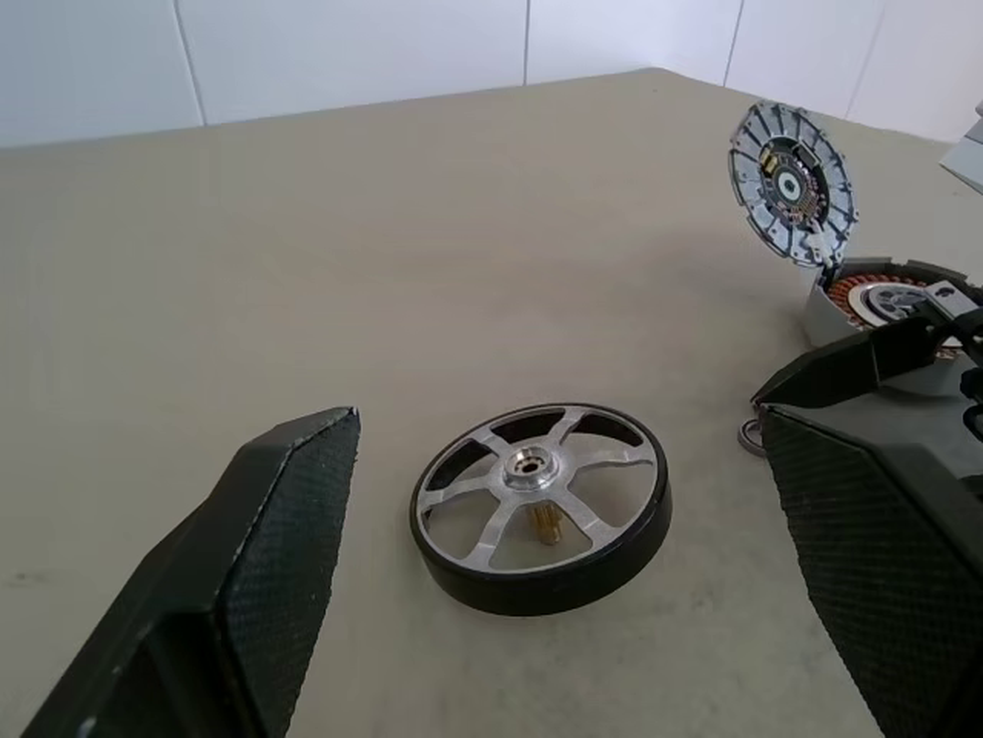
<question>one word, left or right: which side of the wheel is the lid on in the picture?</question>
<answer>Right</answer>
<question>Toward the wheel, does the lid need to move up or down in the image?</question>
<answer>Down</answer>
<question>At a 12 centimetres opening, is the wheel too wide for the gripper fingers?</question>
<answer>No</answer>
